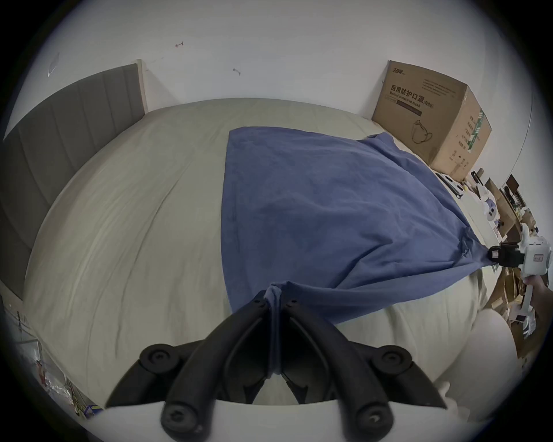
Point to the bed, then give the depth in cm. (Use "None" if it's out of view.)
x=135, y=223, 17.9 centimetres

